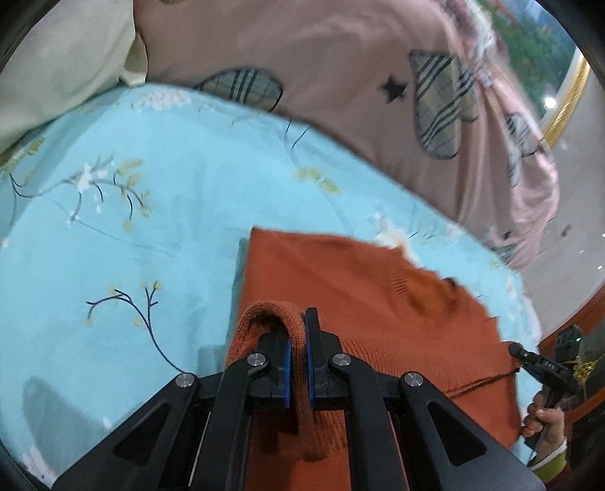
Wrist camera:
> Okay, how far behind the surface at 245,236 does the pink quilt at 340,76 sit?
Approximately 0.062 m.
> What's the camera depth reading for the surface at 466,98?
Approximately 0.256 m.
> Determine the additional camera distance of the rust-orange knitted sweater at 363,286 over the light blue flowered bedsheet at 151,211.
Approximately 0.062 m.
